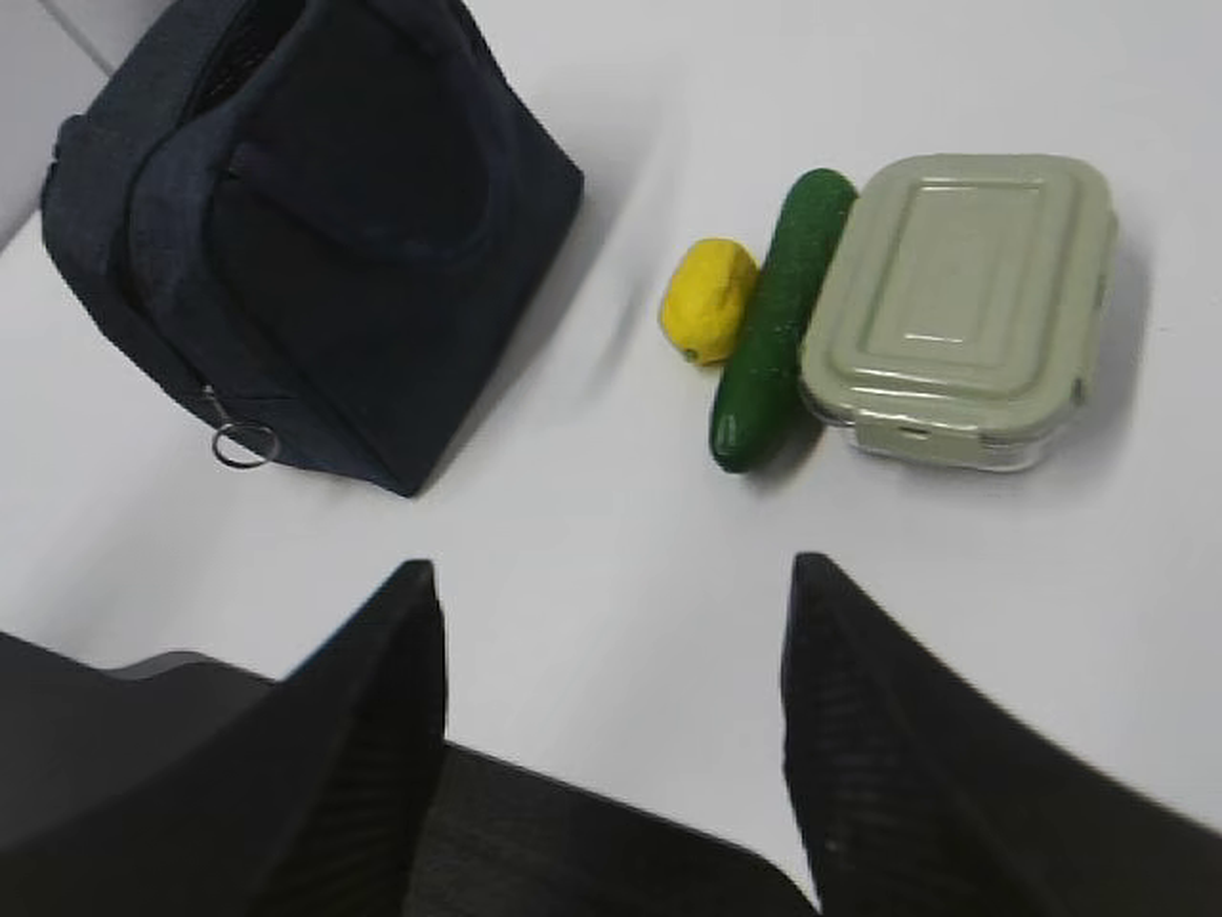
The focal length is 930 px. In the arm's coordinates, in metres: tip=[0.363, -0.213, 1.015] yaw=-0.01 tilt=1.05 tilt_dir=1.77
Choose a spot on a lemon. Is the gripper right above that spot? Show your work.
Lemon: pixel (715, 276)
Going straight down, the gripper lands at: (849, 881)
Error right in the image ≈ -0.018 m
Error up in the image ≈ 0.255 m
Image right, in the arm's axes = (cos(yaw), sin(yaw)) = (cos(-0.01), sin(-0.01)) = (1.000, -0.010)
Image up, in the arm's axes = (-sin(yaw), cos(yaw)) = (0.010, 1.000)
Move = error right × image right + error up × image up = -0.018 × (1.000, -0.010) + 0.255 × (0.010, 1.000) = (-0.015, 0.255) m
Target = tip + move = (0.363, -0.213) + (-0.015, 0.255) = (0.348, 0.042) m
Length of the move = √((-0.015)² + 0.255²) = 0.255 m
Lined up (within 0.02 m)? 0.255 ≥ 0.02, so no
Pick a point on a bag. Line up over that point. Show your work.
Bag: pixel (308, 205)
Going straight down, the gripper lands at: (849, 881)
Error right in the image ≈ -0.166 m
Error up in the image ≈ 0.249 m
Image right, in the arm's axes = (cos(yaw), sin(yaw)) = (cos(-0.01), sin(-0.01)) = (1.000, -0.010)
Image up, in the arm's axes = (-sin(yaw), cos(yaw)) = (0.010, 1.000)
Move = error right × image right + error up × image up = -0.166 × (1.000, -0.010) + 0.249 × (0.010, 1.000) = (-0.164, 0.251) m
Target = tip + move = (0.363, -0.213) + (-0.164, 0.251) = (0.199, 0.038) m
Length of the move = √((-0.164)² + 0.251²) = 0.300 m
Lined up before the move (within 0.02 m)? 0.300 ≥ 0.02, so no
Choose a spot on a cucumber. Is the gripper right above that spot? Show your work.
Cucumber: pixel (757, 405)
Going straight down, the gripper lands at: (849, 881)
Error right in the image ≈ -0.006 m
Error up in the image ≈ 0.178 m
Image right, in the arm's axes = (cos(yaw), sin(yaw)) = (cos(-0.01), sin(-0.01)) = (1.000, -0.010)
Image up, in the arm's axes = (-sin(yaw), cos(yaw)) = (0.010, 1.000)
Move = error right × image right + error up × image up = -0.006 × (1.000, -0.010) + 0.178 × (0.010, 1.000) = (-0.004, 0.178) m
Target = tip + move = (0.363, -0.213) + (-0.004, 0.178) = (0.359, -0.035) m
Length of the move = √((-0.004)² + 0.178²) = 0.178 m
Lined up (within 0.02 m)? 0.178 ≥ 0.02, so no
